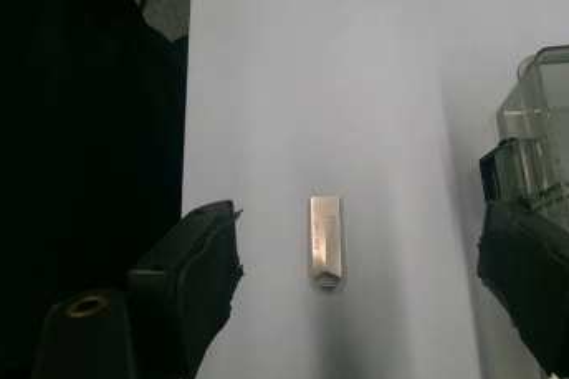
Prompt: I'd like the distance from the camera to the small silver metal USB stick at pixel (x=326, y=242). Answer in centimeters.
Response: It's 15.0 centimeters away.

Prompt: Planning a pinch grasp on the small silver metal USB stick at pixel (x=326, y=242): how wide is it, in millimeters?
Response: Approximately 12 millimeters.

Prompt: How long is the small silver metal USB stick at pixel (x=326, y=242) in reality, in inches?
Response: That's around 1.5 inches.

